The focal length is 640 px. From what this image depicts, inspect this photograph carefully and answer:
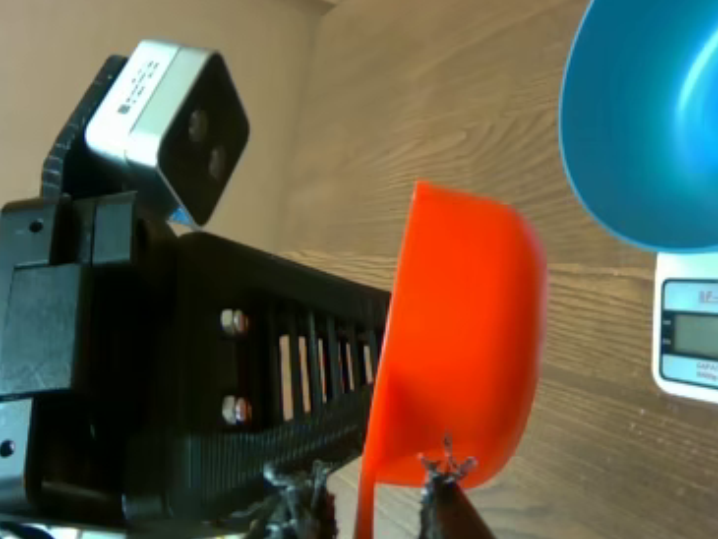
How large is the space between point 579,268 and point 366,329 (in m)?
0.308

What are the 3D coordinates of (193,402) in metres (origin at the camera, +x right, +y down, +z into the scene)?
(-0.036, 0.029, 0.140)

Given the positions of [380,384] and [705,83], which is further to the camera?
[705,83]

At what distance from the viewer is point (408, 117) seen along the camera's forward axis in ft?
2.248

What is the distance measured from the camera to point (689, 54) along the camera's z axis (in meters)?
0.320

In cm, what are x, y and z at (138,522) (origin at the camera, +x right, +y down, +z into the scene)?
(-4.7, 5.4, 13.8)

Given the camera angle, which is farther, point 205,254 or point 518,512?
point 518,512

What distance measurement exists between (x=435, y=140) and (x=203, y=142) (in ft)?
1.516

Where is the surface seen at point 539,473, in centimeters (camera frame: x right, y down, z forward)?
(12.4, 13.9, 42.9)

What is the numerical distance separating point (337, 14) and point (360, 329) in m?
0.865

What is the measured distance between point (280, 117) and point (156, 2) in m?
0.224

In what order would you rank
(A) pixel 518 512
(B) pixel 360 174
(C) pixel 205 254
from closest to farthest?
1. (C) pixel 205 254
2. (A) pixel 518 512
3. (B) pixel 360 174

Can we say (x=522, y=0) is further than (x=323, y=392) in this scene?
Yes

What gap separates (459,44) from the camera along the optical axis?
620 mm

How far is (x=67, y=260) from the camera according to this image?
0.135 meters

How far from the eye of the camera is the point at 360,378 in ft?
0.519

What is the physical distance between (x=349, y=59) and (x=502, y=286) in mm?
801

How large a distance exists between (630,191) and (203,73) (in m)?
0.218

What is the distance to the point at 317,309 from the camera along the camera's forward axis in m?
0.158

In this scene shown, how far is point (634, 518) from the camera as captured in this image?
0.358 metres

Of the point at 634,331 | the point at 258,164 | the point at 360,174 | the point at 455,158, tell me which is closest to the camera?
the point at 634,331

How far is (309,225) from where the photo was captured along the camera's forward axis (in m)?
0.883

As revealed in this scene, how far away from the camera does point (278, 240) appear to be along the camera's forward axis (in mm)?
989
